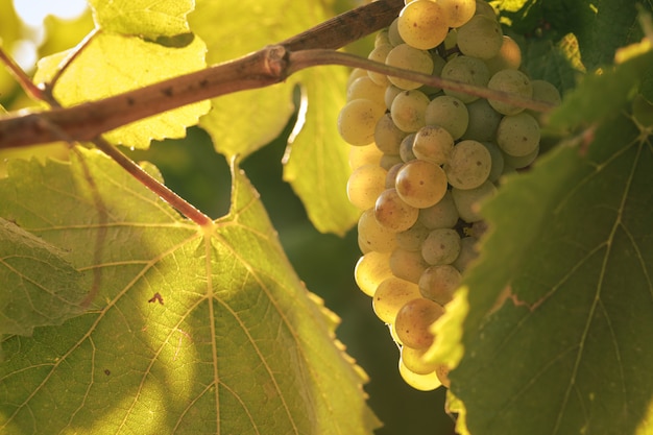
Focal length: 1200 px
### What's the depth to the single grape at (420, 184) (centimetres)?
I'd estimate 31.7 cm.

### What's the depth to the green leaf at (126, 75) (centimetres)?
I'd estimate 38.7 cm.

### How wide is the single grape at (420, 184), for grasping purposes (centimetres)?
Looks like 1.3 cm.

